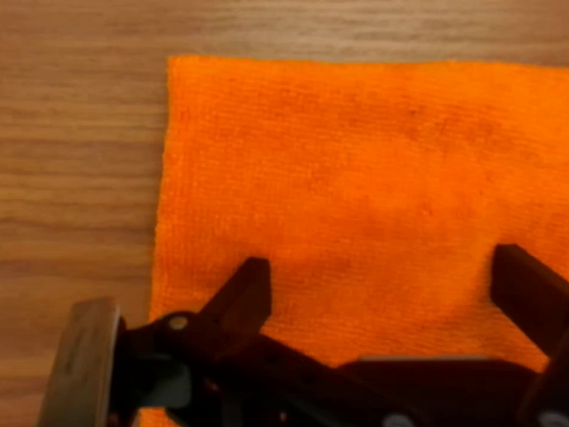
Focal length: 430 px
nearest to cam (the point at (100, 324)|the point at (228, 173)) = point at (100, 324)
straight-line distance the towel at (391, 148) to the point at (228, 173) (inches) = 2.3
the towel at (391, 148) camera distance (inches) = 6.0
the point at (122, 193) ↔ the point at (204, 232) distance (inches) = 1.2
line length the point at (176, 307) to the point at (100, 324) (inches) = 2.1
camera-to-point at (176, 307) distance (inches) = 6.1
sensor-to-point at (462, 98) distance (inches) = 5.8
farther from lens, the point at (161, 374) or the point at (204, 232) = point at (204, 232)
